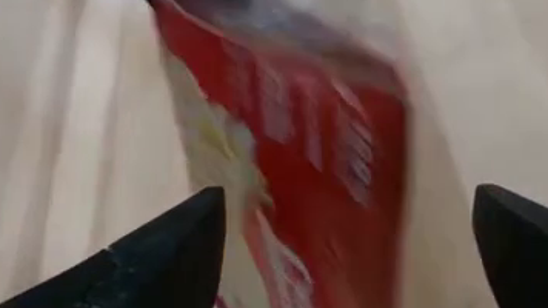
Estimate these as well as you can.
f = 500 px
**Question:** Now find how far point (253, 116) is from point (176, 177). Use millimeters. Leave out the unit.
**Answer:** 182

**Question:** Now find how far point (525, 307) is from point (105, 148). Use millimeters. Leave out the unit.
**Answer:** 274

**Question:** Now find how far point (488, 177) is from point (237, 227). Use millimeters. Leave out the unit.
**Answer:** 117

